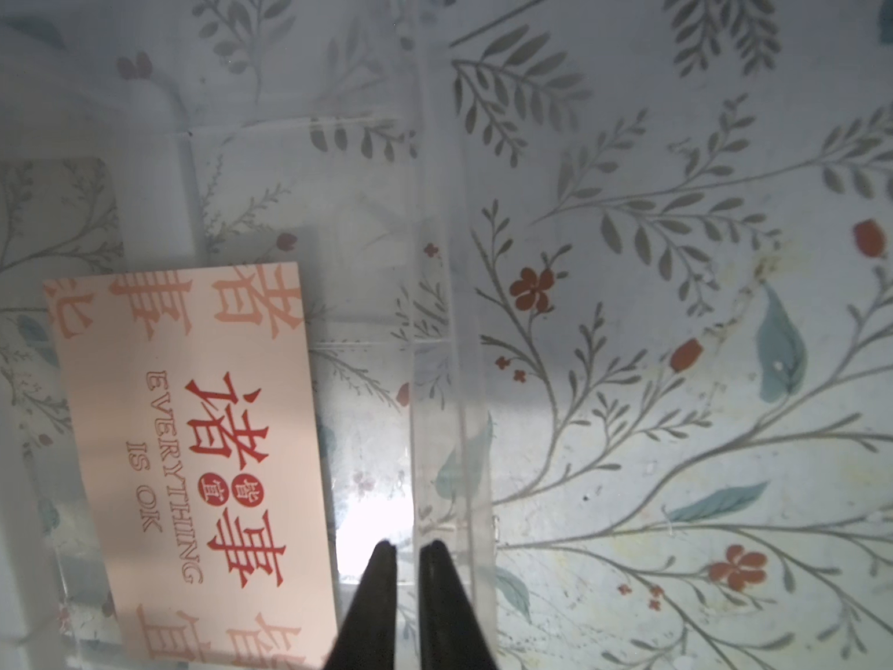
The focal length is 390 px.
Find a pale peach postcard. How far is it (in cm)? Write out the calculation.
Pixel: (182, 349)
Edge pixels: (170, 271), (214, 663)
Apparent span = √((214 - 170)² + (663 - 271)²) = 394 px
Real span ≈ 15.4 cm
Distance from the camera = focal length · real span / apparent span = 390 · 15.4 / 394 = 15.2 cm
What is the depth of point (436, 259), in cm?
12.1
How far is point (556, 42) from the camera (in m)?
0.105
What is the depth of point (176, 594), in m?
0.162
